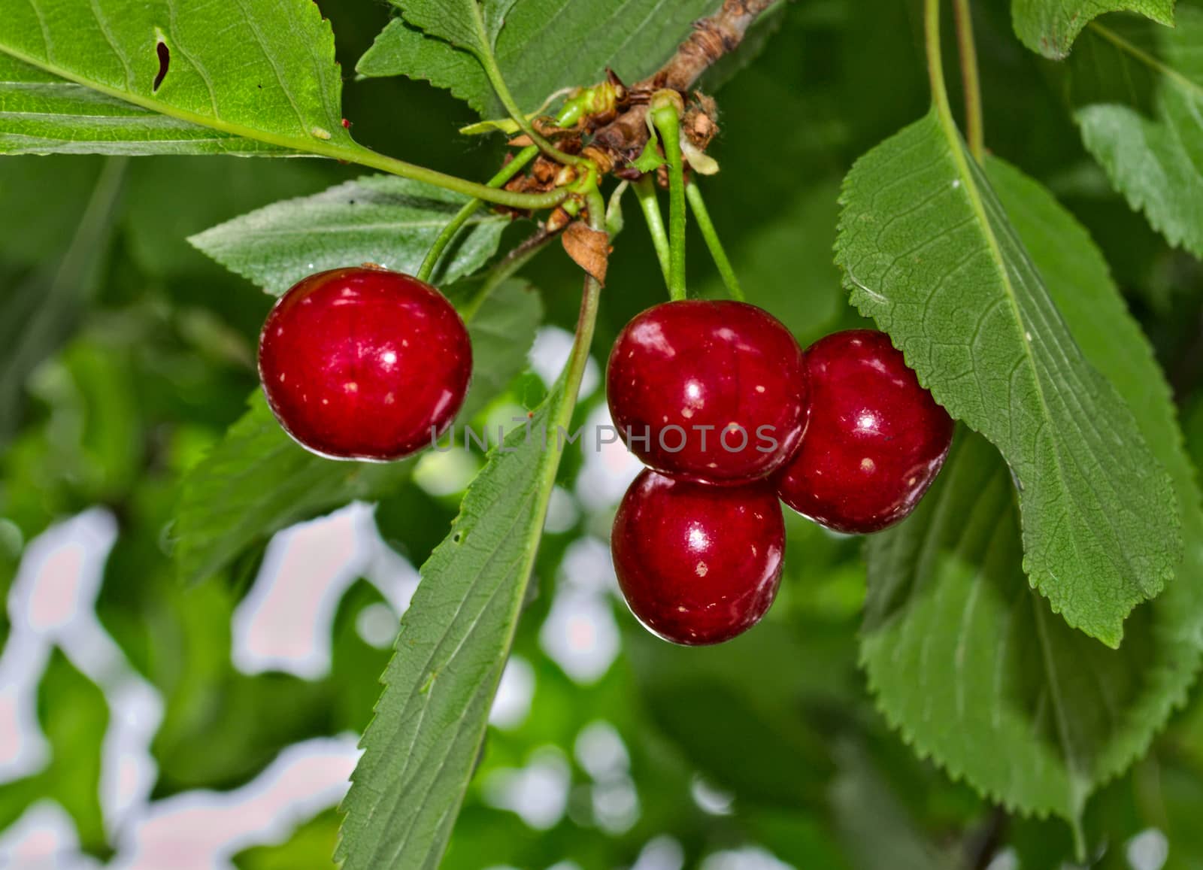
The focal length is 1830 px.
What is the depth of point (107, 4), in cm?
16.1
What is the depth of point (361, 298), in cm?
17.0
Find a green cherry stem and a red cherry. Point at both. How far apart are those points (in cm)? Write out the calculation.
Green cherry stem: pixel (675, 162), depth ≈ 18.2 cm
Red cherry: pixel (365, 364), depth ≈ 16.9 cm
Gap across the image ≈ 3.6 cm
Depth gap = 18.2 - 16.9 = 1.3 cm
Total distance = sqrt(gap across the image^2 + depth gap^2) = sqrt(3.6^2 + 1.3^2) = 3.8 cm
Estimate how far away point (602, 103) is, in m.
0.190
